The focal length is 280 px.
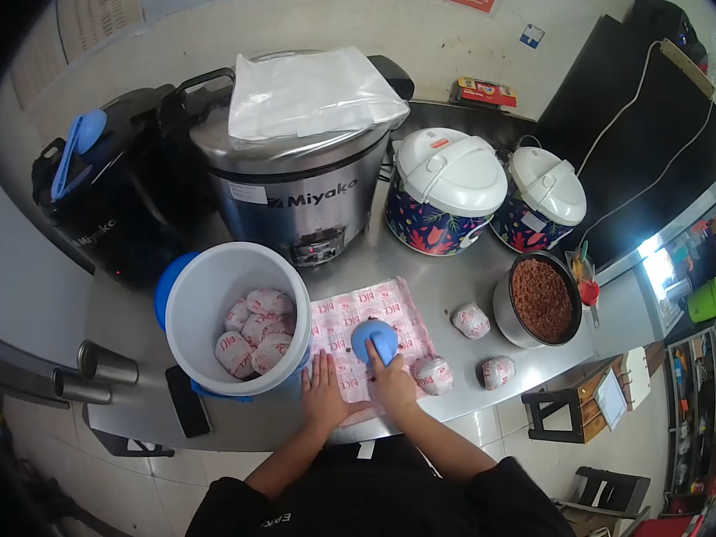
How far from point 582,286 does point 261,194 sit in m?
0.784

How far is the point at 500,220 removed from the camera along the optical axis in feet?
2.140

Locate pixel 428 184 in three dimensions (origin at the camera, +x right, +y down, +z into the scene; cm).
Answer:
(12.9, -15.5, 48.0)

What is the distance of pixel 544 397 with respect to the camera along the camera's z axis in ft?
3.647

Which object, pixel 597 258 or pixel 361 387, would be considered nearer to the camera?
pixel 361 387

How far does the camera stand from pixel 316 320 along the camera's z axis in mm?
577

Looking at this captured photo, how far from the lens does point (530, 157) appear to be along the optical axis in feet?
1.829

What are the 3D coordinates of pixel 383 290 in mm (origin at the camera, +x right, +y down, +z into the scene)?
(58, 49, 621)

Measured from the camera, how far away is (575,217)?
0.536 metres

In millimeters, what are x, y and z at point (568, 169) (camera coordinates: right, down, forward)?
(546, -263, 530)

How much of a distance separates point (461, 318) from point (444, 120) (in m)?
0.636

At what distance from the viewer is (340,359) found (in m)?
0.549

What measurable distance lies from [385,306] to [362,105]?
418 mm

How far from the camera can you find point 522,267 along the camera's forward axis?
59.2 centimetres

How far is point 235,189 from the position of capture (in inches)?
14.40

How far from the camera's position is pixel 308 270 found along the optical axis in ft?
2.095

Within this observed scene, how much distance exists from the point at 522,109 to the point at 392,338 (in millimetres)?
832

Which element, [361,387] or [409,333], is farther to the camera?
[409,333]

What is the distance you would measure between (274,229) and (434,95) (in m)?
0.569

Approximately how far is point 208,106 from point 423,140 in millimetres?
424
